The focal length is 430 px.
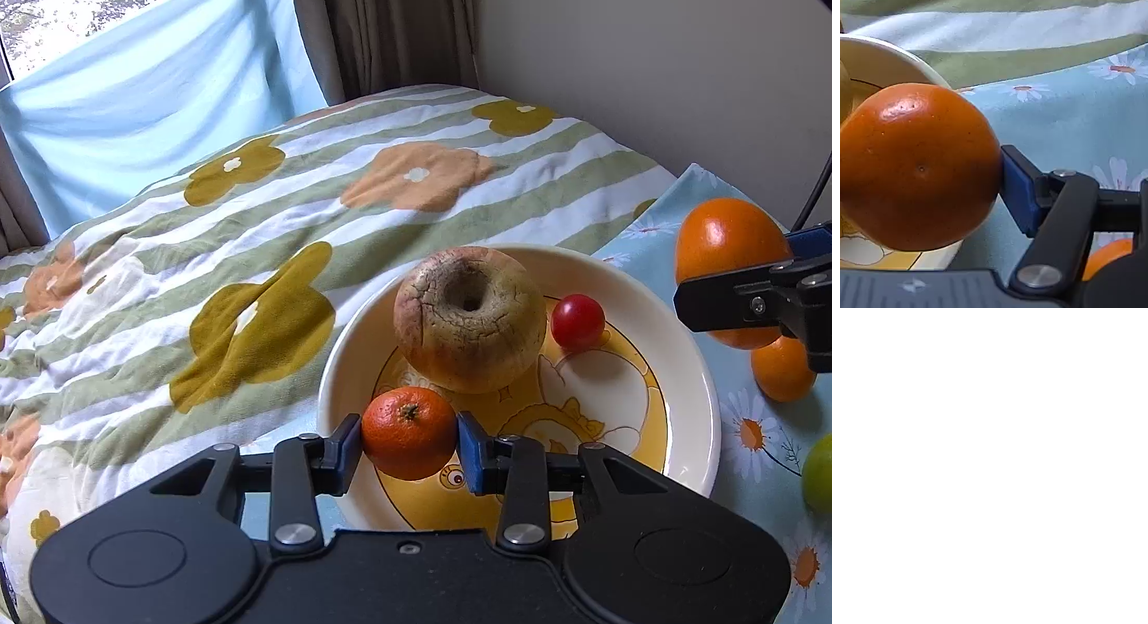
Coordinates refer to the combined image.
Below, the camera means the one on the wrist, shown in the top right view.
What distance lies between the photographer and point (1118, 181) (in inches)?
10.41

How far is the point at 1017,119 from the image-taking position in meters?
0.283

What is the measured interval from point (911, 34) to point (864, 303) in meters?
0.521

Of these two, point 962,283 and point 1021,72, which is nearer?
point 962,283

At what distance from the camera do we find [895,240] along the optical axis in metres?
0.127

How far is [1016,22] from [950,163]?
0.475 m

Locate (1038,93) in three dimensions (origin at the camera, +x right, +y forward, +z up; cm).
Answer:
(3.1, 29.4, 4.1)

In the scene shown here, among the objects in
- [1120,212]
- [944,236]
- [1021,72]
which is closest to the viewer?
[1120,212]

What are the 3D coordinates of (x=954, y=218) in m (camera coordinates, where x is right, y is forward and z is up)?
(-0.011, 0.125, -0.019)

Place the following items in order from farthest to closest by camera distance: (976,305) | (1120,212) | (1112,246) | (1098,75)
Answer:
(1098,75)
(1112,246)
(1120,212)
(976,305)

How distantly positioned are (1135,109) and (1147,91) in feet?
0.064

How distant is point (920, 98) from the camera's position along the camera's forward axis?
0.124 meters

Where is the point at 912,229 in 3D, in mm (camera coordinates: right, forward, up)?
(-23, 123, -23)

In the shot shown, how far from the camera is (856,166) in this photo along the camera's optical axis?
11.8cm

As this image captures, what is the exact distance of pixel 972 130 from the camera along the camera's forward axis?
0.126 meters

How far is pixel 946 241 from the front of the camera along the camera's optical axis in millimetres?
131

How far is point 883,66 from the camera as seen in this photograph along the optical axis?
0.264 m

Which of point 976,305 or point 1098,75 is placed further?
point 1098,75

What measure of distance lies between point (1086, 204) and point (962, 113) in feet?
0.171

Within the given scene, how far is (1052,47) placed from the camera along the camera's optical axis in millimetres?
535

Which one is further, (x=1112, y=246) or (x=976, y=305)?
(x=1112, y=246)

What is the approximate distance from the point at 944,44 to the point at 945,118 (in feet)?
1.428

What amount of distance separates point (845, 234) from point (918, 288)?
190 mm
